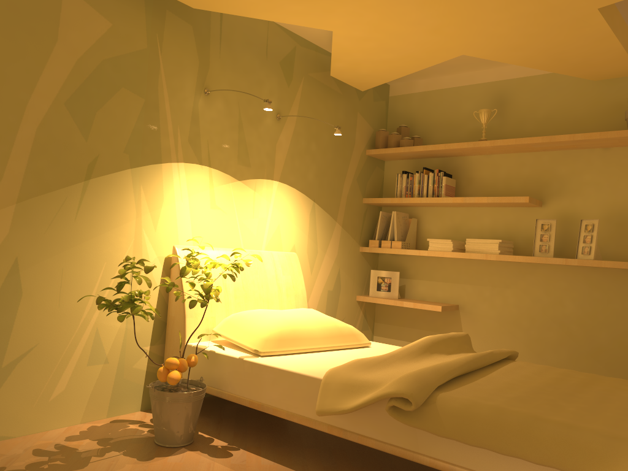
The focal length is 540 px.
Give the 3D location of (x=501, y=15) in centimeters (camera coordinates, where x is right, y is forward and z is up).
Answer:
(94, 273, 110)

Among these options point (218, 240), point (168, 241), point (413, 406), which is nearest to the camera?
point (413, 406)

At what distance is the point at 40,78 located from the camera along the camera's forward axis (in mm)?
2429

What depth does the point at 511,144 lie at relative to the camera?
3733 millimetres

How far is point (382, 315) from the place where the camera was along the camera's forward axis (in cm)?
463

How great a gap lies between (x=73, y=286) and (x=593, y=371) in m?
3.23

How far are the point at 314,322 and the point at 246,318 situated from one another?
0.37 m

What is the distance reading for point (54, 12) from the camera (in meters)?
2.47

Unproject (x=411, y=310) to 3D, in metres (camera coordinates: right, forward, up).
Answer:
(0.80, 4.46, -0.62)

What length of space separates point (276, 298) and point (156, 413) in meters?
1.19

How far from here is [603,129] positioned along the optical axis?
3.65m

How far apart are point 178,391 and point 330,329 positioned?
0.90 meters

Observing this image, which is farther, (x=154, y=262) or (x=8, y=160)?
(x=154, y=262)

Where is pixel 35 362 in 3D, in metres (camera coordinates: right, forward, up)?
(-1.26, 2.45, -0.57)

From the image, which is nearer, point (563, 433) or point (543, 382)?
point (563, 433)

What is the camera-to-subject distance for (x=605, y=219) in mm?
3610

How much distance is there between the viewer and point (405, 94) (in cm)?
463

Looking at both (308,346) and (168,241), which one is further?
(168,241)

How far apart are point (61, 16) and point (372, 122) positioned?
8.63 feet

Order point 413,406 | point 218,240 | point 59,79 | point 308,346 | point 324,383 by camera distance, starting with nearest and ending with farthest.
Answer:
1. point 413,406
2. point 324,383
3. point 59,79
4. point 308,346
5. point 218,240

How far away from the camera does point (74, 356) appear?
2.60 meters

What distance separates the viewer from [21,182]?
2381 mm

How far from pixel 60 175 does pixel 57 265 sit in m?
0.41
